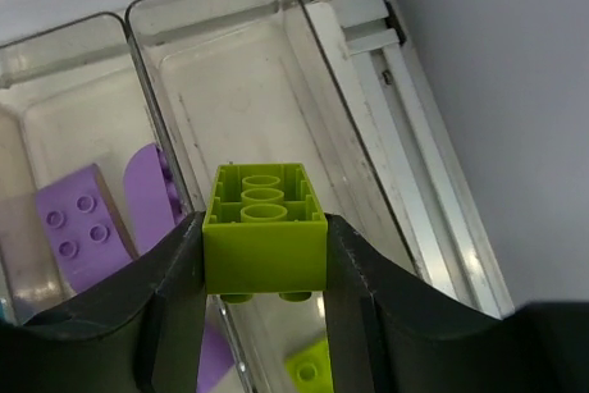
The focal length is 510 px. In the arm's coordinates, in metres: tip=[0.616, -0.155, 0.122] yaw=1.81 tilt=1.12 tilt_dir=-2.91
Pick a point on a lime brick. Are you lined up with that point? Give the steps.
Lime brick: pixel (264, 229)
Going straight down, the gripper lands at: (264, 224)
Error right in the picture ≈ 0.000 m
Error up in the picture ≈ -0.004 m
Picture right, in the arm's axes = (cos(yaw), sin(yaw)) = (cos(1.81), sin(1.81)) = (-0.237, 0.972)
Picture up, in the arm's axes = (-sin(yaw), cos(yaw)) = (-0.972, -0.237)
Move = error right · picture right + error up · picture up = 0.000 · (-0.237, 0.972) + (-0.004) · (-0.972, -0.237) = (0.004, 0.001) m
Goal = tip + move = (0.616, -0.155) + (0.004, 0.001) = (0.620, -0.154) m
Length of the move = √(0.004² + 0.001²) = 0.004 m
Lined up (within 0.02 m)? 0.004 < 0.02, so yes
